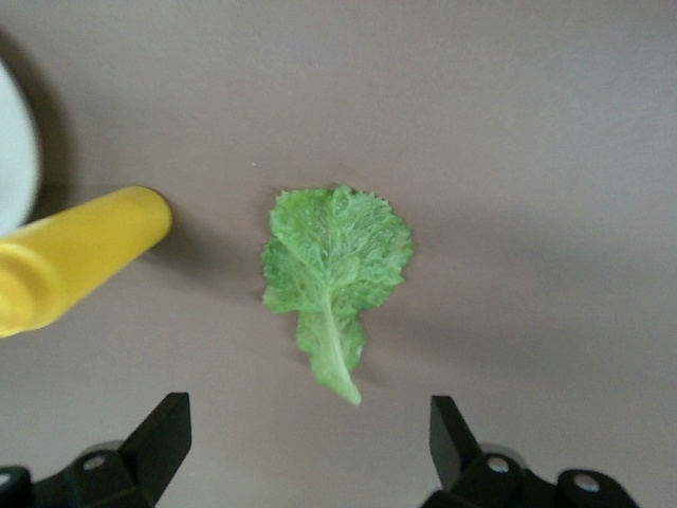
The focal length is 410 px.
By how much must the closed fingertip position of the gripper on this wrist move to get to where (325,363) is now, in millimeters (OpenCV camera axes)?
(-2, 27, 167)

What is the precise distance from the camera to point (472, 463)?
108 mm

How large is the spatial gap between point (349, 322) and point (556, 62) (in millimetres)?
242

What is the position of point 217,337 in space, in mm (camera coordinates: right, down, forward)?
(-109, 71, 361)

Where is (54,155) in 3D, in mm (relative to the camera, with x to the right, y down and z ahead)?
(-218, -77, 308)

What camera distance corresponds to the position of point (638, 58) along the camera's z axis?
0.904 feet

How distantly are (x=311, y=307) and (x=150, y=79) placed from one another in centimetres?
20.2

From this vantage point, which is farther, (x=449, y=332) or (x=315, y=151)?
(x=449, y=332)

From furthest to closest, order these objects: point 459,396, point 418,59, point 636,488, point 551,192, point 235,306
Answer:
1. point 636,488
2. point 459,396
3. point 235,306
4. point 551,192
5. point 418,59

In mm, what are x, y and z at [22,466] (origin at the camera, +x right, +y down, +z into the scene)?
(-329, 217, 420)

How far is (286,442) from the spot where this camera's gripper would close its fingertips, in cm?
27.1

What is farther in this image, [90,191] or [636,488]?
[636,488]

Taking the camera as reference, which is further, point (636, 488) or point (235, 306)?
point (636, 488)

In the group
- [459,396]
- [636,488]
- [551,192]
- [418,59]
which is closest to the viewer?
[418,59]

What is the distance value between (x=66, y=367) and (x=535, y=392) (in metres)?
0.43

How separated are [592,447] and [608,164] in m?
0.27

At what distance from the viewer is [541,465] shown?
0.40 metres

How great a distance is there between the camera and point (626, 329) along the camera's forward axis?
0.35 m

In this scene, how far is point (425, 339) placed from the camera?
0.36m

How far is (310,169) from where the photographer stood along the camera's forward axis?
307 mm

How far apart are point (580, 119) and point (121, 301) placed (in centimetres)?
39.1

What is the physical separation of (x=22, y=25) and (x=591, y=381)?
52.7 cm

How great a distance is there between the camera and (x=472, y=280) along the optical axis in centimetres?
33.6

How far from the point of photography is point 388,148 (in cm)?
30.1

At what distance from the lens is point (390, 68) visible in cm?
28.2

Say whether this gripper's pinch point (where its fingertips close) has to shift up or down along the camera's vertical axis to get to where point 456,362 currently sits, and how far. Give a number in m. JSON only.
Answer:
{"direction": "down", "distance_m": 0.034}

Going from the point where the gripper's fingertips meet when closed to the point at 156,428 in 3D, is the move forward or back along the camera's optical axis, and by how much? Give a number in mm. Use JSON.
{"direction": "back", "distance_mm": 41}
